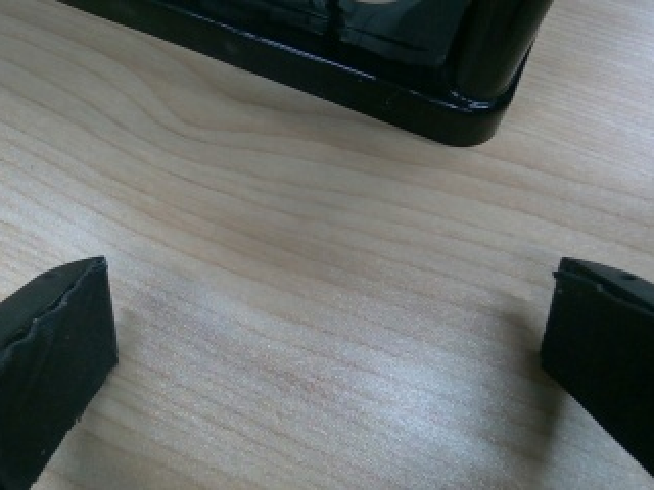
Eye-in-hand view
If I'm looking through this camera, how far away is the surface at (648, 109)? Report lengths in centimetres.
Depth: 13.5 cm.

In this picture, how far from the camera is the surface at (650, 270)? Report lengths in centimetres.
It's about 11.1 cm away.

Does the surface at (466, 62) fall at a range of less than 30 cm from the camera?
yes

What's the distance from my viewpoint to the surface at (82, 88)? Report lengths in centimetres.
Its depth is about 12.5 cm.

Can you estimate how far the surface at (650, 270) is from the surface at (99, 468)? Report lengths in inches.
About 5.1 in apart.

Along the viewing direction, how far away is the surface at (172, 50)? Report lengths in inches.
Around 5.3 in.

